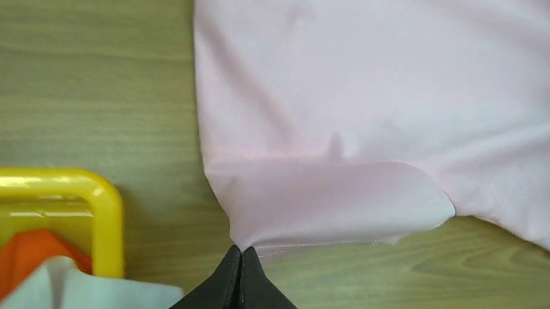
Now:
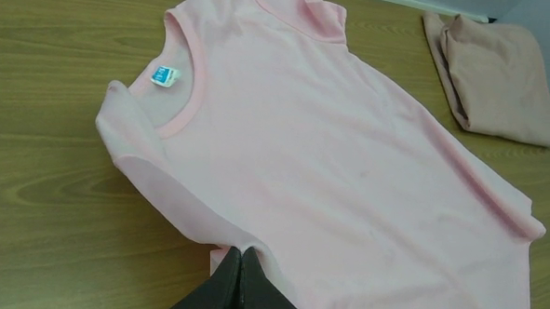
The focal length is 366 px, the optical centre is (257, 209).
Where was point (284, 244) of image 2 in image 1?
[376, 90]
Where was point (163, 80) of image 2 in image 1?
out of view
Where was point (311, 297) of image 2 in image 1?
[395, 172]
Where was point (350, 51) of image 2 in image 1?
out of view
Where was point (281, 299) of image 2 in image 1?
on the gripper
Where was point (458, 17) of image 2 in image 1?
out of view
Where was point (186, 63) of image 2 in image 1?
out of view
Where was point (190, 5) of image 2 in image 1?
out of view
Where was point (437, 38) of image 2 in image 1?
out of view
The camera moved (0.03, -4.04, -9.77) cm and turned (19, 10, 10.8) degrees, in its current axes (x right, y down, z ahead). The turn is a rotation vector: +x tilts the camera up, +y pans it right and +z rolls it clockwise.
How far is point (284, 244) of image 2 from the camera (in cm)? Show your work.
Same point in image 1: (376, 90)
Lens distortion: small
Corrected for the turn = (376, 90) rotated by (-19, -10, -10.8) degrees = (293, 204)
Shift in y = 204 - 244 = -40 px
Pixels from centre = 204 - 209 = -5 px
Depth = (focal length * move down - pixels from centre * move ahead) / shift = (366 * (-4.04) - (-5) * (-9.77)) / (-40) = (-1478.64 - 48.85) / (-40) = -1527.49 / (-40) = 38.2 cm
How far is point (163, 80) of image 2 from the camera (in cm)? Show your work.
Same point in image 1: out of view, so can't triangulate
Estimated depth ~ 38.0 cm
